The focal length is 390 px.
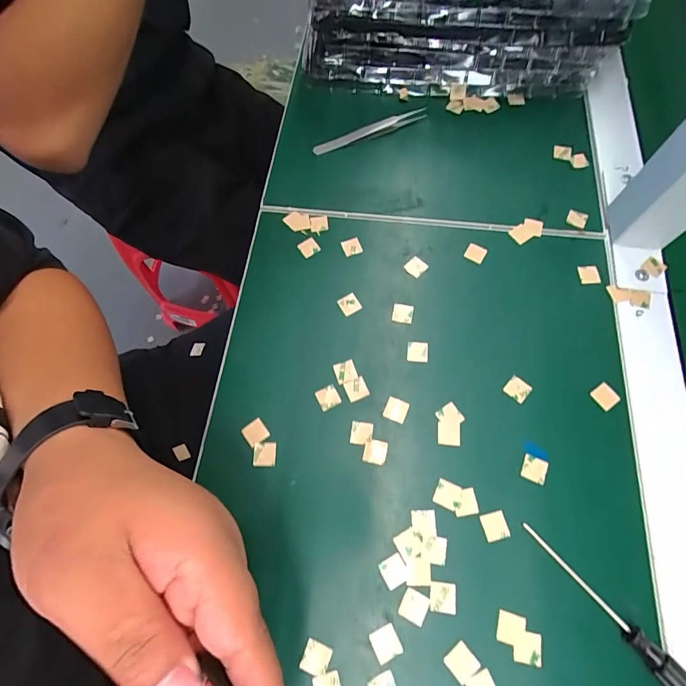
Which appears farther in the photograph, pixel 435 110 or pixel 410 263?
pixel 435 110

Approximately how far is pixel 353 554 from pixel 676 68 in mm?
698

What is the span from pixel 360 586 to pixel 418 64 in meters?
0.44

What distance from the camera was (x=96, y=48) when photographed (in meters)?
0.34

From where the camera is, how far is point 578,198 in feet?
1.13

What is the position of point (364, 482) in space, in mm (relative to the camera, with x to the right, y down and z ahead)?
(15, 95, 266)

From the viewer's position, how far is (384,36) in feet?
1.18

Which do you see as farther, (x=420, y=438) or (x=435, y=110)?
(x=435, y=110)

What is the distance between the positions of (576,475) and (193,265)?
0.63 m

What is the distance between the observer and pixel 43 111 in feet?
1.12

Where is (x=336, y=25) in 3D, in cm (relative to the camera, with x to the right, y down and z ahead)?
(-0.6, -29.3, 36.1)

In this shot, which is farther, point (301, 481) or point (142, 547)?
point (301, 481)

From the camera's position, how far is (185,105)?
1.937ft

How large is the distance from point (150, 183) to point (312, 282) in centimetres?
40.8

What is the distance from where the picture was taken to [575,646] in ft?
0.75

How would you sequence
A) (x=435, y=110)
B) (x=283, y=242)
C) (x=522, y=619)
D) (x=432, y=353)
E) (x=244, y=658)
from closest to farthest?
(x=244, y=658)
(x=522, y=619)
(x=432, y=353)
(x=283, y=242)
(x=435, y=110)

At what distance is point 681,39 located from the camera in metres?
0.47

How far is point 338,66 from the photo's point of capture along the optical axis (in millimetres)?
385

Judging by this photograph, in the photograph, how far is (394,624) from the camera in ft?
0.78

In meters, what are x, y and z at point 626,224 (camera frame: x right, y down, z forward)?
(0.225, -0.094, 0.310)

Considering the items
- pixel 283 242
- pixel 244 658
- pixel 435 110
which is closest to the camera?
pixel 244 658

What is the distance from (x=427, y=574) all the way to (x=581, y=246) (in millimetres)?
284

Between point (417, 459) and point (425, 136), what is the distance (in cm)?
31.5
